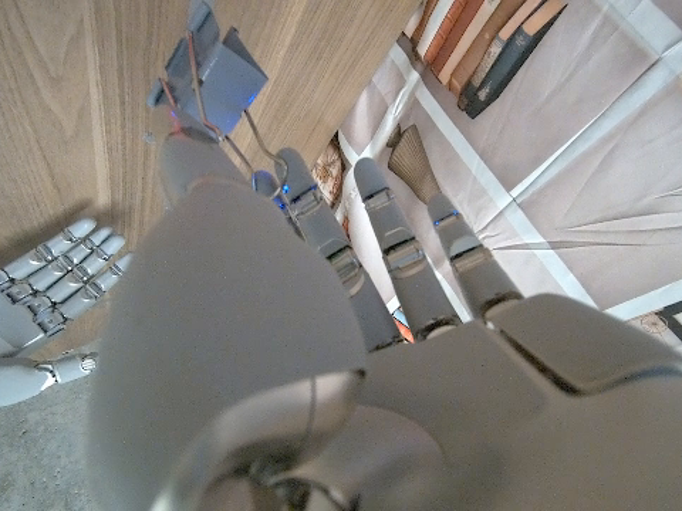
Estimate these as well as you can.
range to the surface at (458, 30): 36.7 centimeters
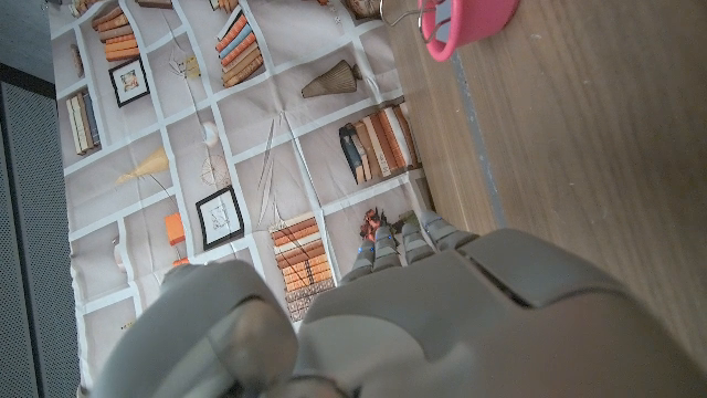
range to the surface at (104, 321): 56.8 centimeters
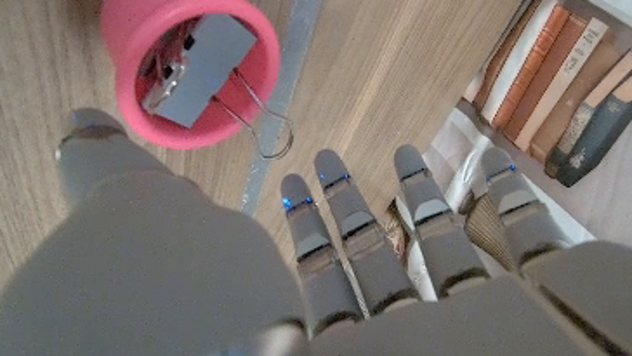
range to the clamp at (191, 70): 16.7 centimeters
